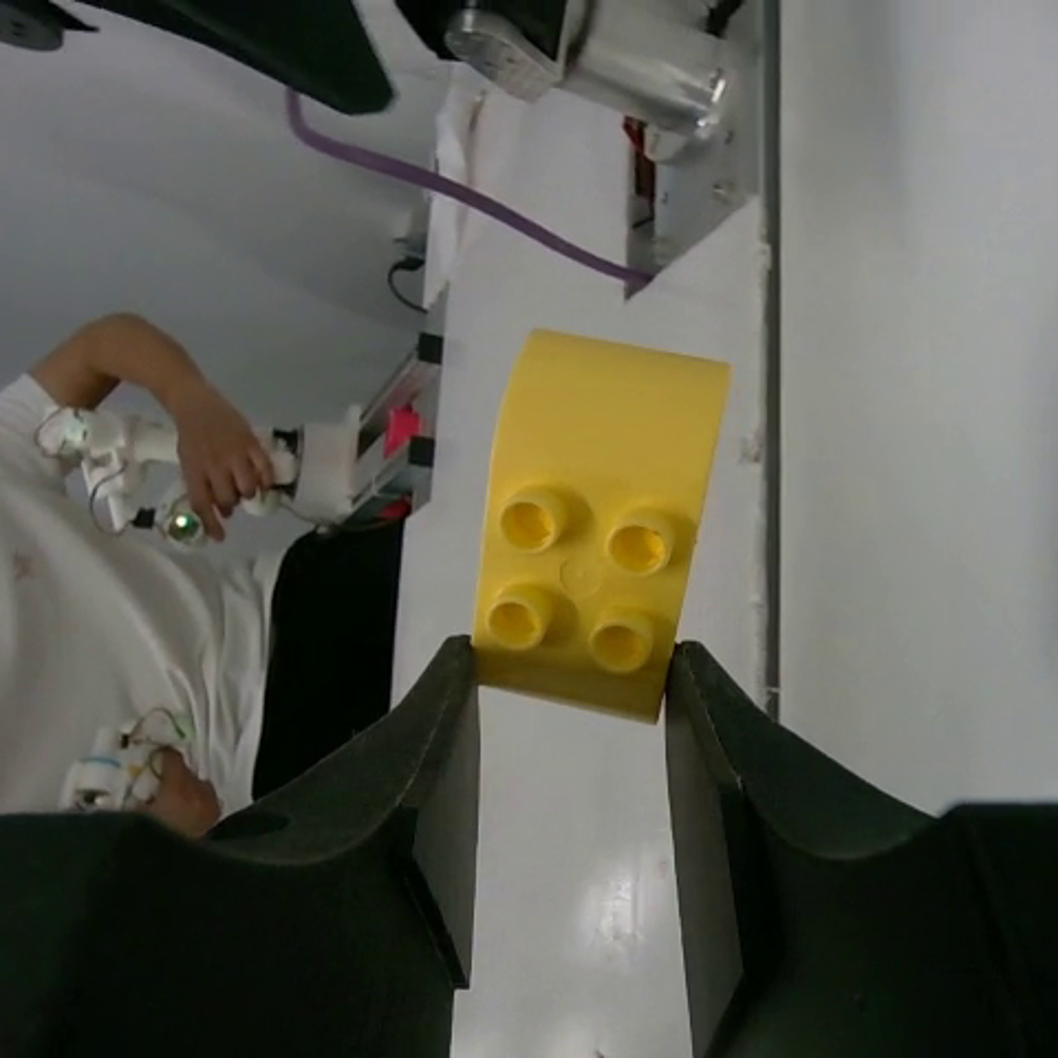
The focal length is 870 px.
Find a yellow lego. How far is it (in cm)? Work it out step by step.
Pixel: (609, 428)
Edges: (552, 697), (625, 347)
Span in the image = sqrt((625 - 552)^2 + (697 - 347)^2) = 358 px
Actual span ≈ 5.5 cm
Distance = focal length * actual span / span in the image = 870 * 5.5 / 358 = 13.4 cm
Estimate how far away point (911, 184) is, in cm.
31.9
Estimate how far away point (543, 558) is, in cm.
12.8
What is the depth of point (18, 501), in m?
1.031
